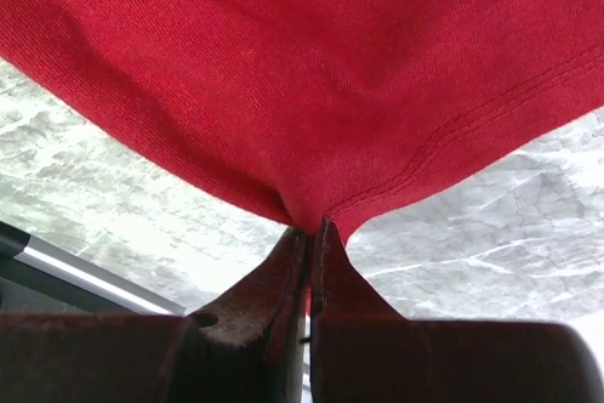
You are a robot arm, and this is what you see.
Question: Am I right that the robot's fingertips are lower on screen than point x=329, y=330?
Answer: no

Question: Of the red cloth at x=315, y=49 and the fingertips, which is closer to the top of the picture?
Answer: the red cloth at x=315, y=49

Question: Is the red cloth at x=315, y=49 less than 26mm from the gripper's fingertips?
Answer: no

